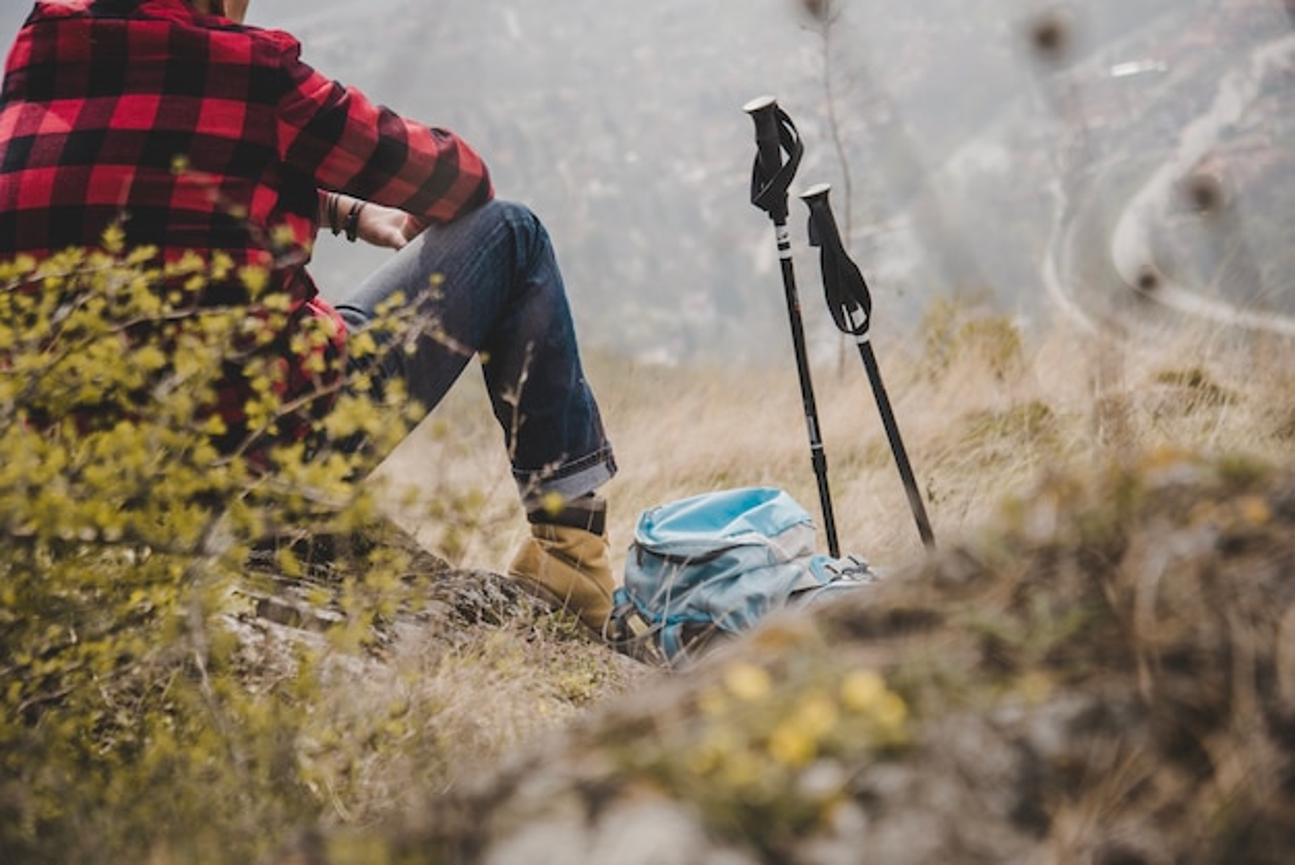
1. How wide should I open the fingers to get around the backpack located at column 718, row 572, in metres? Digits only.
0.25
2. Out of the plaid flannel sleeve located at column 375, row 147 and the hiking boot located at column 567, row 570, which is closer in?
plaid flannel sleeve
